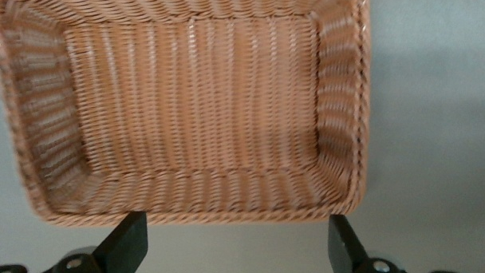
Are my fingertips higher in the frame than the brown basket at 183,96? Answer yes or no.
no
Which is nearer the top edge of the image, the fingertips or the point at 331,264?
the fingertips
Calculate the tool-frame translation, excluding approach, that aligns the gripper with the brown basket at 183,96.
7.4 cm to the left, 6.5 cm up
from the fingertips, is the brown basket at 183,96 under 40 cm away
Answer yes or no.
yes
